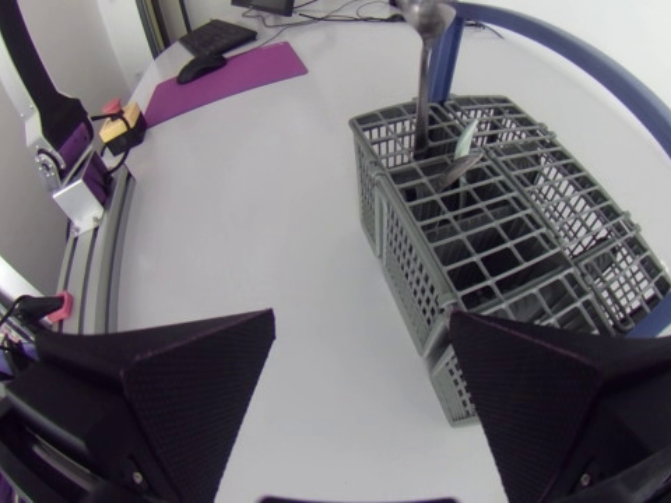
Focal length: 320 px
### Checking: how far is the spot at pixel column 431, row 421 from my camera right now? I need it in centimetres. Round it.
I'd estimate 21cm.

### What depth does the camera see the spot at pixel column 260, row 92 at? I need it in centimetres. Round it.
About 51cm.

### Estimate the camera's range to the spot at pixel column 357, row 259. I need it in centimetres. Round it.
That's 29cm.

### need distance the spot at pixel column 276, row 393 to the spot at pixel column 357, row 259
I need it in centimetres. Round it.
About 14cm apart.

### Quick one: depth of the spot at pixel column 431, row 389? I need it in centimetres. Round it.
It's roughly 22cm from the lens.

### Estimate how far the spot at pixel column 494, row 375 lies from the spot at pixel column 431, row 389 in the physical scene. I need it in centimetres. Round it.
Close to 17cm.

